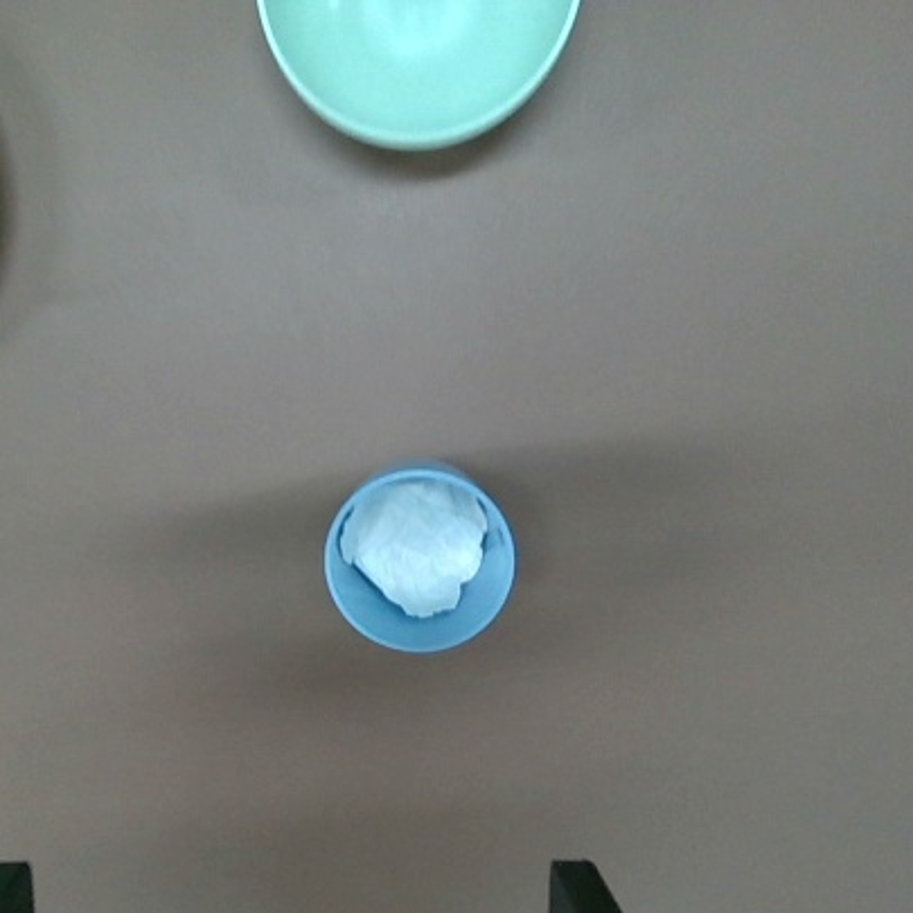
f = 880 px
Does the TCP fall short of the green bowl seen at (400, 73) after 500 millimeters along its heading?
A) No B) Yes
A) No
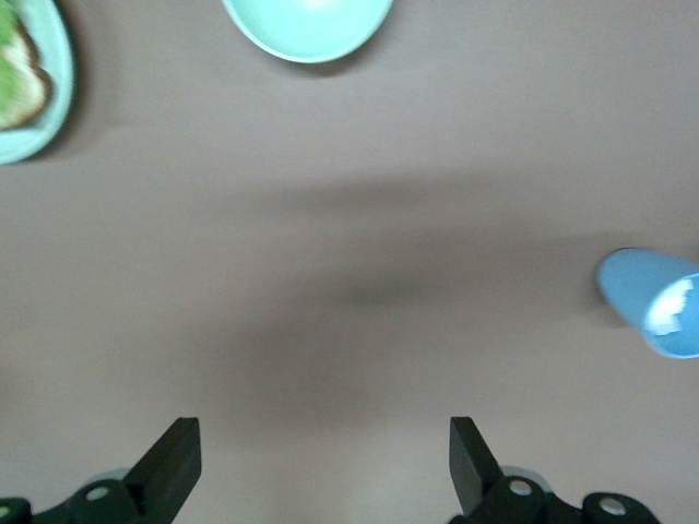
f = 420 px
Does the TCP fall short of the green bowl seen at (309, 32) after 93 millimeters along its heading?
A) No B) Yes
B) Yes
